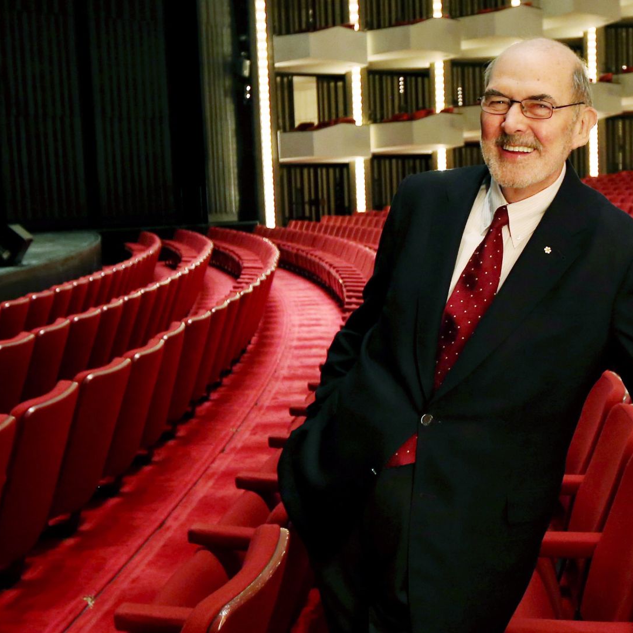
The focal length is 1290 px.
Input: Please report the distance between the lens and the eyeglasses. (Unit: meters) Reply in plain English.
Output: About 1.80m from the camera.
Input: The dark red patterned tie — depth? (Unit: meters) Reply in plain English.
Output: Roughly 1.80m.
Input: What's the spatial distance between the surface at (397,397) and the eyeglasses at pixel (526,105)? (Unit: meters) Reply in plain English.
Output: Best guess: 0.44m.
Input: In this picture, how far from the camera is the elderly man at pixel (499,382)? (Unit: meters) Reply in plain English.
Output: 1.74m, roughly.
